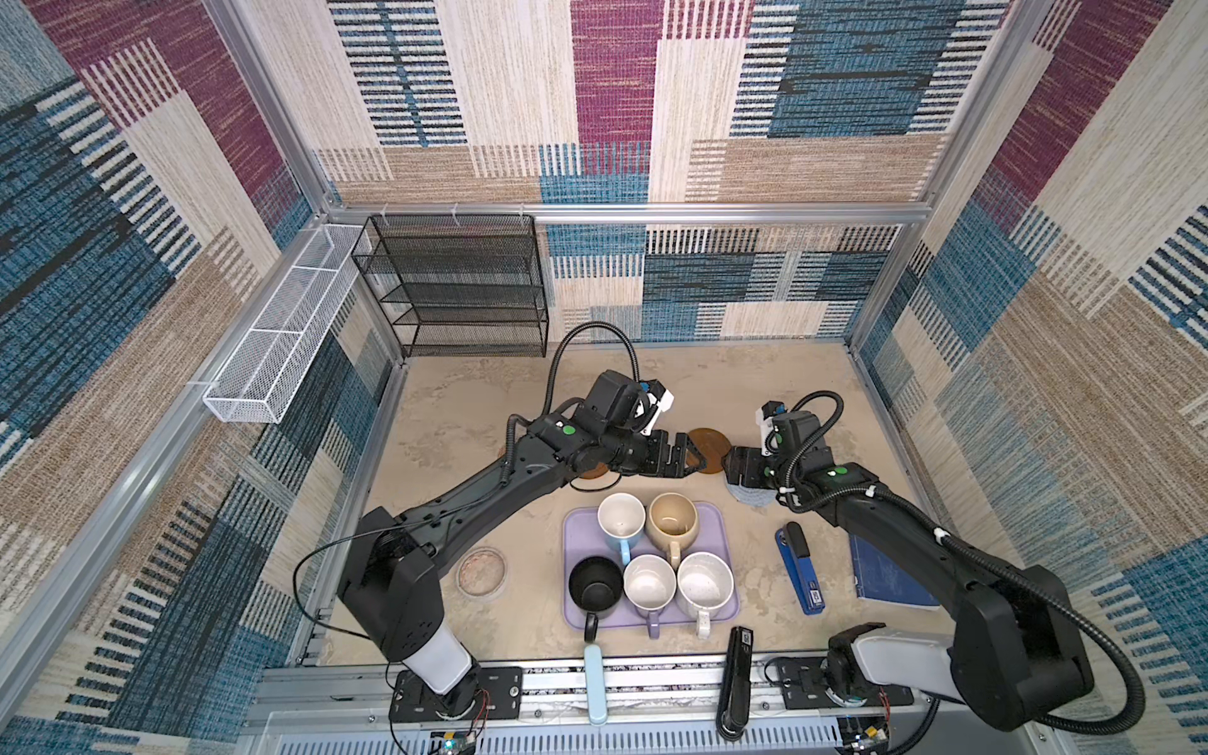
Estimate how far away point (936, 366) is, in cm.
97.0
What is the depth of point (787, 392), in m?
1.14
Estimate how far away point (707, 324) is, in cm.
123.3
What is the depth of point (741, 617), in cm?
81.6
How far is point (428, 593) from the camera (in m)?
0.44
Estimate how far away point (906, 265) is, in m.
1.05
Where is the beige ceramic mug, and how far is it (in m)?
(672, 522), 0.914 m
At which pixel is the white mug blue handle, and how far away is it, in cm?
(621, 517), 91.1 cm
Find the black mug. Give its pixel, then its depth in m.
(596, 581), 0.841 m
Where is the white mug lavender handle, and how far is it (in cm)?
(650, 581), 83.7 cm
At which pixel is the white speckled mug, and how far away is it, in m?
(705, 579), 0.844 m
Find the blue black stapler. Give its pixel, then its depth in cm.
(797, 557), 83.7 cm
